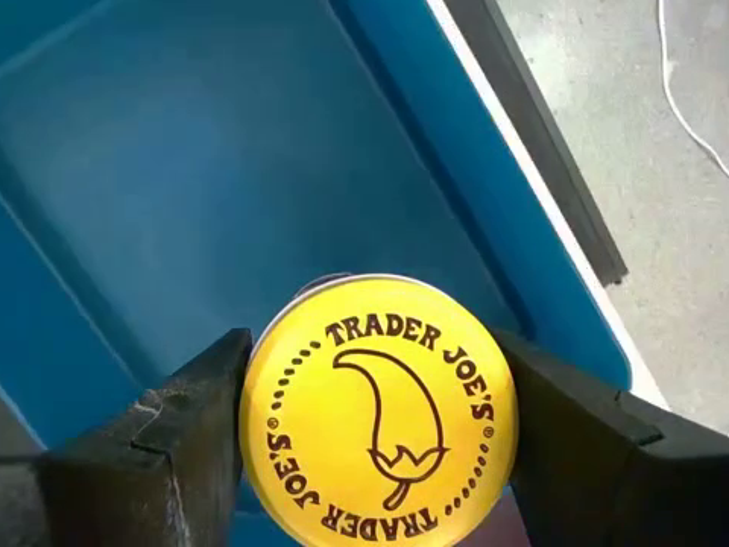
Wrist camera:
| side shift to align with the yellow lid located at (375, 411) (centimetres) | left: 0.3 |
